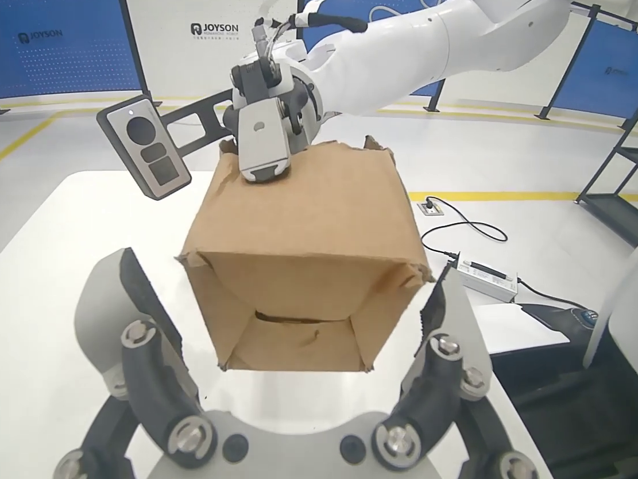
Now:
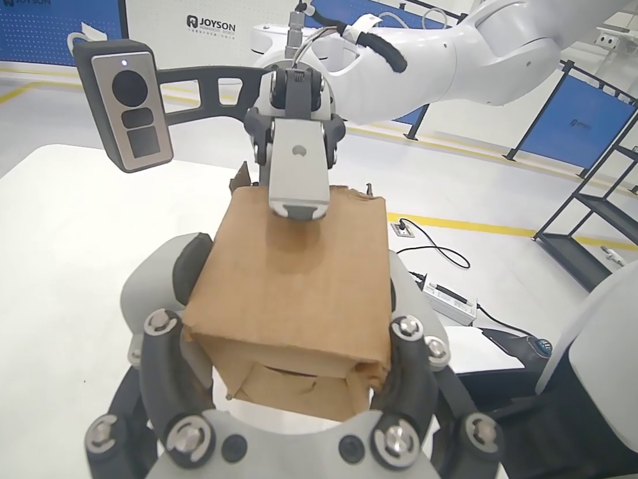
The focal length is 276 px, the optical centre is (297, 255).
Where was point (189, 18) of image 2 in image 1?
[193, 26]
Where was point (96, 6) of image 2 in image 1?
[104, 28]
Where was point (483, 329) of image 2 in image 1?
[523, 305]
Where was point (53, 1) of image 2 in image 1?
[65, 31]
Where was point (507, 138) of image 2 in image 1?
[537, 96]
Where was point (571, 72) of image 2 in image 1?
[598, 16]
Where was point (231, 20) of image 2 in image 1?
[233, 21]
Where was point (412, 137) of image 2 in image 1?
[433, 109]
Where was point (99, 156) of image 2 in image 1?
[126, 177]
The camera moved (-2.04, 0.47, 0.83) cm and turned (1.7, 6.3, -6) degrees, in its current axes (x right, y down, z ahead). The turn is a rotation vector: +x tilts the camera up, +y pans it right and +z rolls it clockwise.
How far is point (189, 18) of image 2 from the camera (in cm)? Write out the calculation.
Same point in image 1: (193, 26)
Lens distortion: too large to triangulate
Depth ≈ 214.0 cm
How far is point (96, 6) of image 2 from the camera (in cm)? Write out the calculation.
Same point in image 1: (104, 28)
Lens distortion: too large to triangulate
Depth ≈ 199.8 cm
